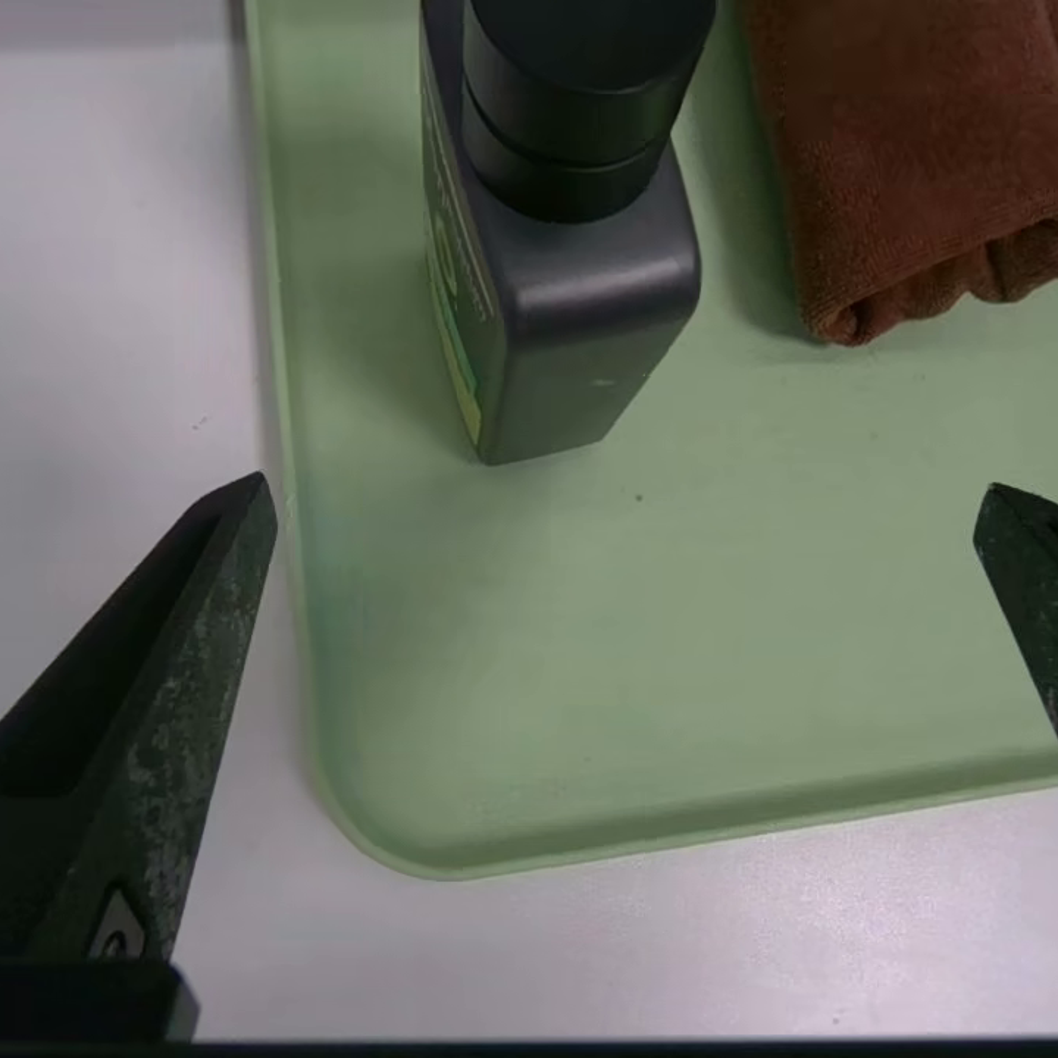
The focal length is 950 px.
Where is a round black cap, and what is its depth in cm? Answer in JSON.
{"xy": [581, 63], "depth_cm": 11.4}
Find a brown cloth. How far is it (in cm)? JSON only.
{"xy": [933, 115], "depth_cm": 21.3}
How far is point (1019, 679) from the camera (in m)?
0.253
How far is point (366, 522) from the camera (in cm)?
23.9
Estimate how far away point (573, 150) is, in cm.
12.6
